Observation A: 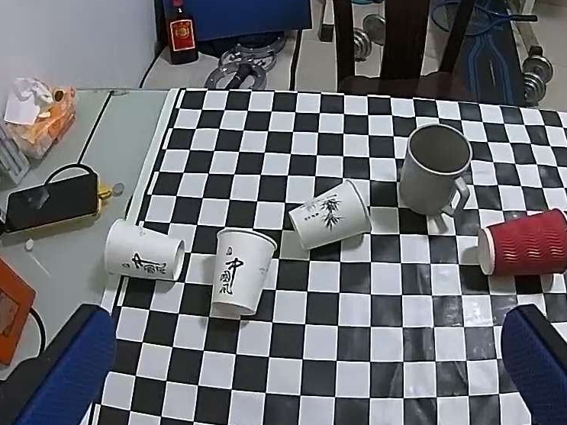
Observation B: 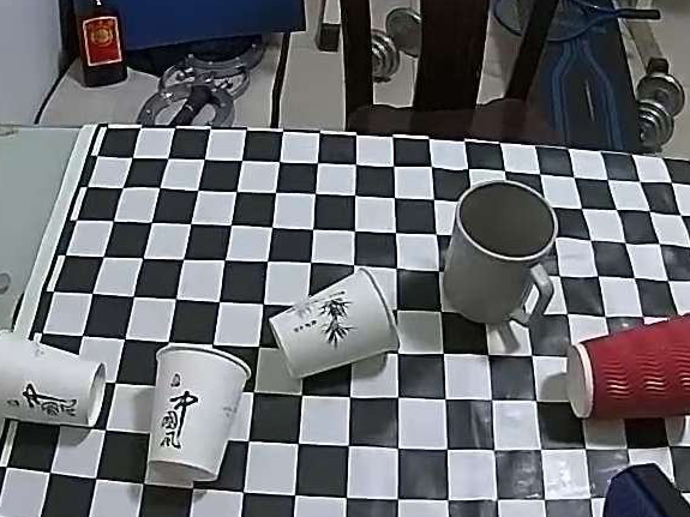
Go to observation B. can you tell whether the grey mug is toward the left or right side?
right
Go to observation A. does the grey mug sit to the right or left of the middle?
right
